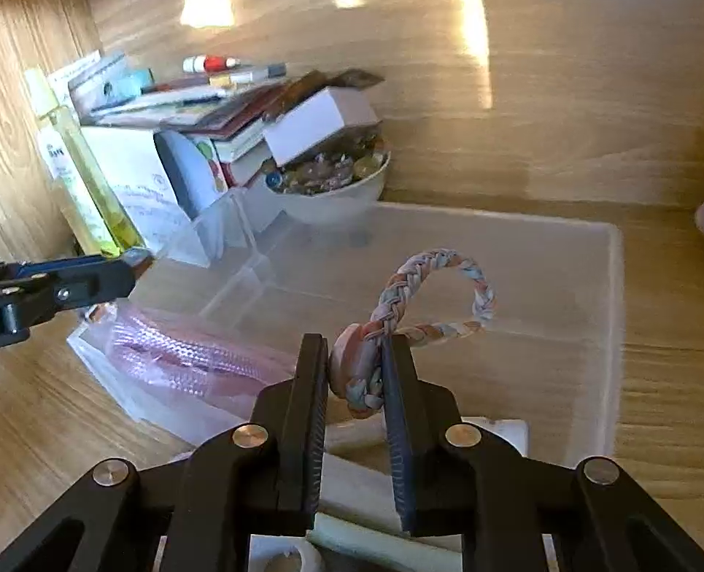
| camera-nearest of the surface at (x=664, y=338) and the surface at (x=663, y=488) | The surface at (x=663, y=488). |
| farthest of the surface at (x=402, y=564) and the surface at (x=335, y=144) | The surface at (x=335, y=144). |
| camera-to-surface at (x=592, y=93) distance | 0.288 m. |
